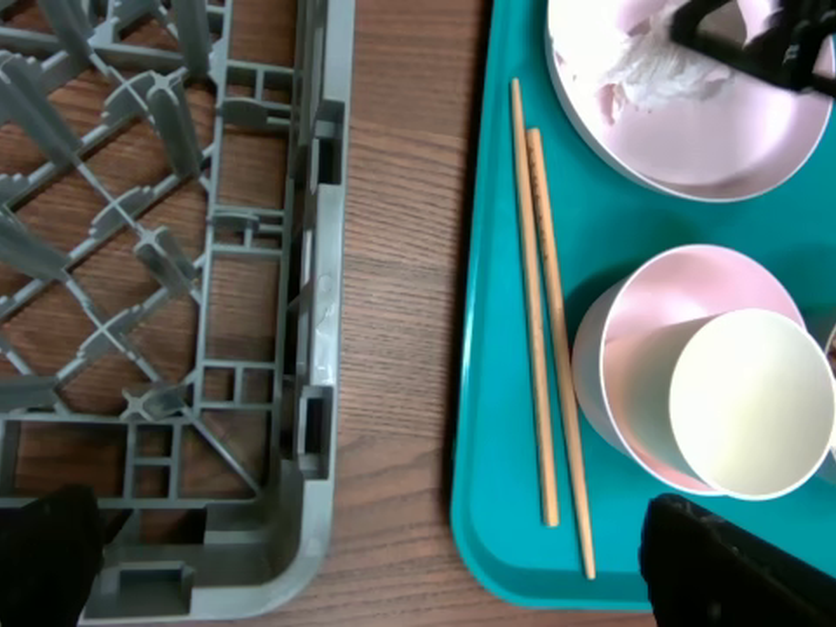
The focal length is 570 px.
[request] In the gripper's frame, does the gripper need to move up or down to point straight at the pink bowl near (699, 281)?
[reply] Down.
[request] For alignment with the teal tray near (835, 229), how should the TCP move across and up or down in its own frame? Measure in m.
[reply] Right: 0.292 m / down: 0.034 m.
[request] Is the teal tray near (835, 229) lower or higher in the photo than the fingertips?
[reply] Higher.
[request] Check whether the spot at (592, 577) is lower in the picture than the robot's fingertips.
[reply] Yes.
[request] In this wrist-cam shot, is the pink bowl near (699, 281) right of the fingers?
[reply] Yes.
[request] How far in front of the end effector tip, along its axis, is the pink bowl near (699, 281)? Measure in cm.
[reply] Roughly 19.8 cm.
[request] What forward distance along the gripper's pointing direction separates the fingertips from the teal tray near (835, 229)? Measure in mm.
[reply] Roughly 272 mm.
